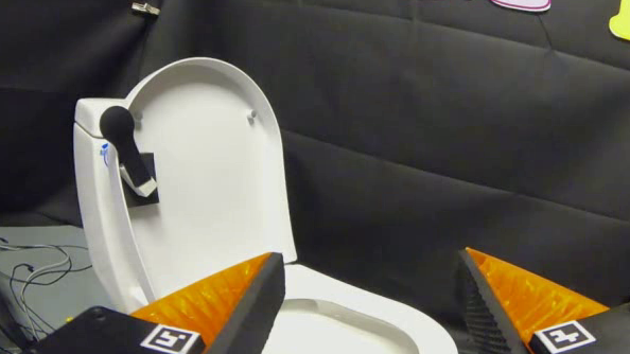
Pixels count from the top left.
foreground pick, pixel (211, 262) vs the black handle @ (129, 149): black handle @ (129, 149)
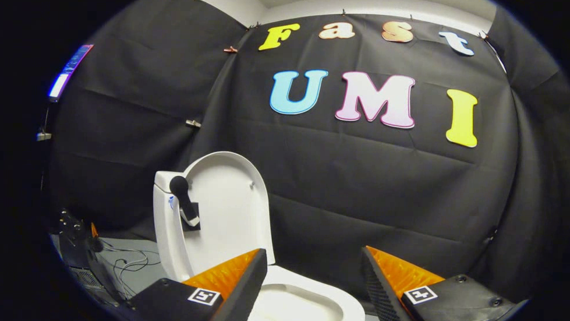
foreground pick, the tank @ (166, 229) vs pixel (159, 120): tank @ (166, 229)
